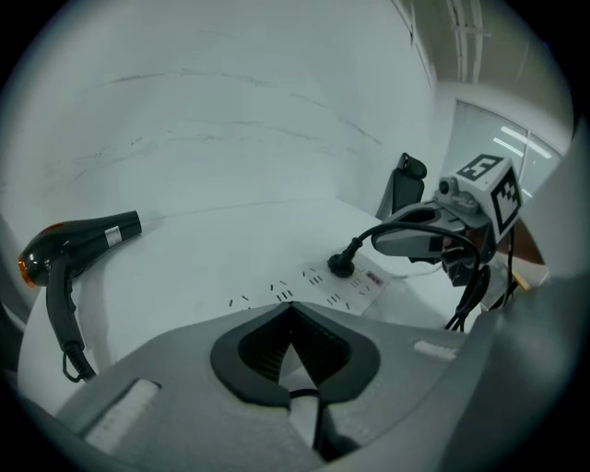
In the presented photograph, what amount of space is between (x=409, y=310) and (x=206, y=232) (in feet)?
1.164

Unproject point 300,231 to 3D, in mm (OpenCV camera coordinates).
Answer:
(12, -6, 285)

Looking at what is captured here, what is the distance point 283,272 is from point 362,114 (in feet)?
2.183

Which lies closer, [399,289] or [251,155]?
[399,289]

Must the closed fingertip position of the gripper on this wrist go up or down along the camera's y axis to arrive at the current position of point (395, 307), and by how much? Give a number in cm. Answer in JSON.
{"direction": "down", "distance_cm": 4.9}

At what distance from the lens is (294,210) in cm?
37.7

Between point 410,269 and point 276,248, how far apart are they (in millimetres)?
277

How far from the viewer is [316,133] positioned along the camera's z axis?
14.74 inches

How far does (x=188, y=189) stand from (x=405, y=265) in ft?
1.639

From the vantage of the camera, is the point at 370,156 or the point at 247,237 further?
the point at 370,156

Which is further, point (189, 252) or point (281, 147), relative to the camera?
point (281, 147)

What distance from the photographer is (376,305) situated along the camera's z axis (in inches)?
6.17

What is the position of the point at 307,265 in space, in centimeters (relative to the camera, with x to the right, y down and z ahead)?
(1.7, 4.0, 17.9)

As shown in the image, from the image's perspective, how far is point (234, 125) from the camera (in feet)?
0.813

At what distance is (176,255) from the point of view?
171mm

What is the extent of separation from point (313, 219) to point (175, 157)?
0.345m

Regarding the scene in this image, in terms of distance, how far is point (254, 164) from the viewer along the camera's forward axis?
0.325 m

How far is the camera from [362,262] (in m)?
0.198

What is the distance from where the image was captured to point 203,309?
0.400 ft

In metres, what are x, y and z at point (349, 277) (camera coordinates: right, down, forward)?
(0.070, 0.055, 0.164)

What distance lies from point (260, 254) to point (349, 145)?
1.808 feet

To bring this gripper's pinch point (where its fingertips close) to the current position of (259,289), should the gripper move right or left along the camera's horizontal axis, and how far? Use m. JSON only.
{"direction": "left", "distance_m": 0.044}

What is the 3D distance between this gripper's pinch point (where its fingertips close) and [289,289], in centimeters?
3.4

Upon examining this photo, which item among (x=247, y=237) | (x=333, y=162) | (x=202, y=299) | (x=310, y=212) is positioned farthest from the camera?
(x=333, y=162)

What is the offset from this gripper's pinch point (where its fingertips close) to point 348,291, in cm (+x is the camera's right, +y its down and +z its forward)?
(5.4, 1.3, 3.8)

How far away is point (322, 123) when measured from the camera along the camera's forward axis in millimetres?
365

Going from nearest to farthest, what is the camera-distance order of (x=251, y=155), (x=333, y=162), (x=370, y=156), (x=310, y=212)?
(x=251, y=155) < (x=310, y=212) < (x=333, y=162) < (x=370, y=156)
